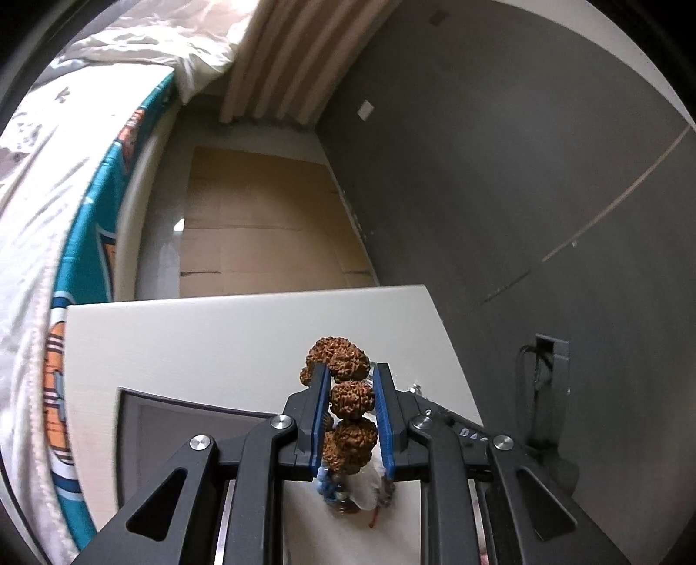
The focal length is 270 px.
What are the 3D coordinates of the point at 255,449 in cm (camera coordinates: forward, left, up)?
(6.4, 2.7, -4.2)

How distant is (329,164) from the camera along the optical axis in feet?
4.185

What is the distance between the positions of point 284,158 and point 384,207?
576mm

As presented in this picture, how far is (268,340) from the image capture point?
0.761 feet

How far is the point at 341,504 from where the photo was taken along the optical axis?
176 millimetres

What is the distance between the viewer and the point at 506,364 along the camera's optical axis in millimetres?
604

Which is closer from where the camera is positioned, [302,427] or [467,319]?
[302,427]

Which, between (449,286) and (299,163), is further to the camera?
(299,163)

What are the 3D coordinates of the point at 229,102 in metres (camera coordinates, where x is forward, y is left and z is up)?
(0.870, 0.547, 0.906)

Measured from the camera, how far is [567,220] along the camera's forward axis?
0.451 metres

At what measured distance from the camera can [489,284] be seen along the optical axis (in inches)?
25.45

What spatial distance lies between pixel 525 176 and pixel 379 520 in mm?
753

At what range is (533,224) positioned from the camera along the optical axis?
0.527 metres

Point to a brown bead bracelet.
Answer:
(350, 398)

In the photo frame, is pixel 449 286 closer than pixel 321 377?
No

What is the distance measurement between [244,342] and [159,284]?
57.7 centimetres

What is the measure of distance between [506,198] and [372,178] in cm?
59.0

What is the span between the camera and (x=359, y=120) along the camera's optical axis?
1.060 m
